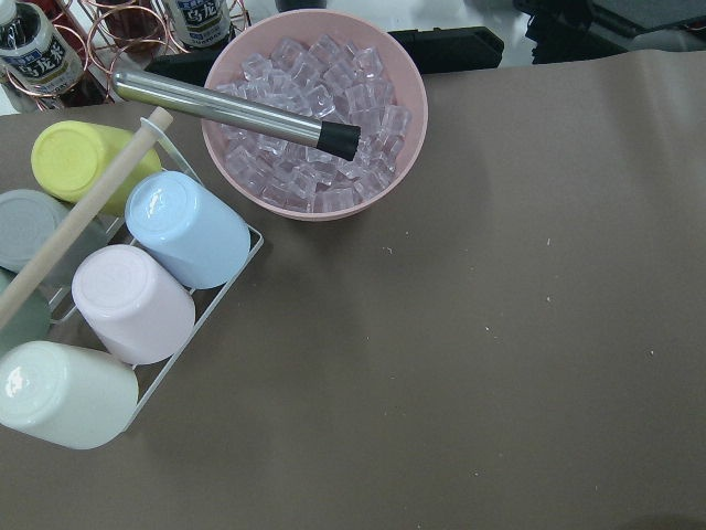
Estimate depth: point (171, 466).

47.2 centimeters

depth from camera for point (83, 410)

34.8 centimeters

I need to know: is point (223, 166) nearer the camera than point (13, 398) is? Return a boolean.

false

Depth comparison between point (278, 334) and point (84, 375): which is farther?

point (278, 334)

